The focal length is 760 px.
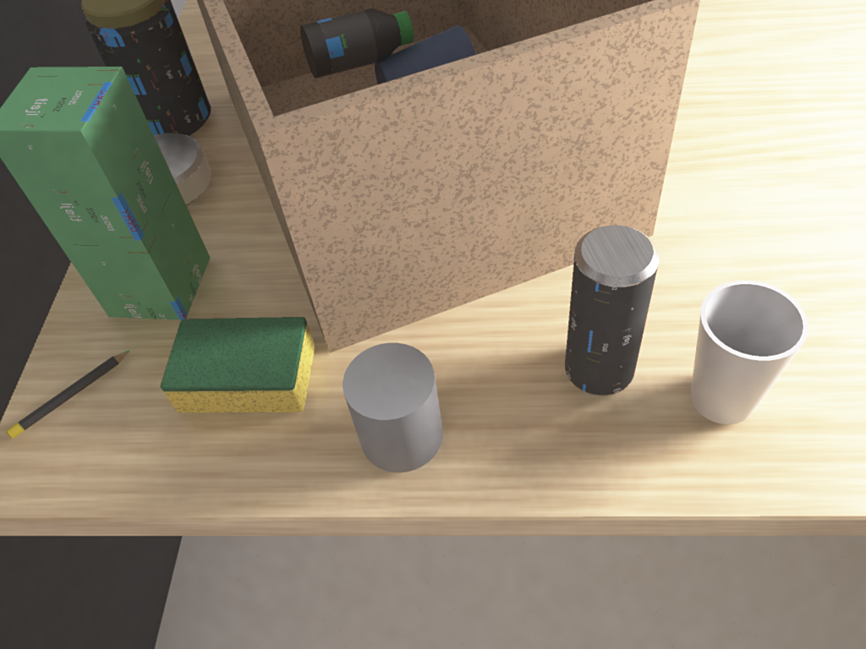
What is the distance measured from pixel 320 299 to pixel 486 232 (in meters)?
0.137

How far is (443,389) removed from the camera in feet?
1.935

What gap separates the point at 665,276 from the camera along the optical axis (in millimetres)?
640

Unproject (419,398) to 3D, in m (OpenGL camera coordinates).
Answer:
(-0.009, -0.049, -0.499)

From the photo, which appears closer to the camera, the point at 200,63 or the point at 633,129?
the point at 633,129

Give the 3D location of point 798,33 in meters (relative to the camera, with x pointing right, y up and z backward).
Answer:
(0.402, 0.320, -0.836)

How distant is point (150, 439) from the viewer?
0.585 m

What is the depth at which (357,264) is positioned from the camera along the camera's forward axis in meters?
0.559

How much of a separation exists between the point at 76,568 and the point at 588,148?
1008 mm

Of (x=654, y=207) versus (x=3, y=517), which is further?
(x=654, y=207)

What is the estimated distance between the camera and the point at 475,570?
1431mm

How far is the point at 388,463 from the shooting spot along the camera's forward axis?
54.0 cm

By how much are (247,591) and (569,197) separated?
1142mm

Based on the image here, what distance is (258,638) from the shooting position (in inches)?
54.67

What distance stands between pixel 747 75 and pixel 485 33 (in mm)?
283

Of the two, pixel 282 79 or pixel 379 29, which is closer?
pixel 379 29

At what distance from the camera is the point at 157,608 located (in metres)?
1.410
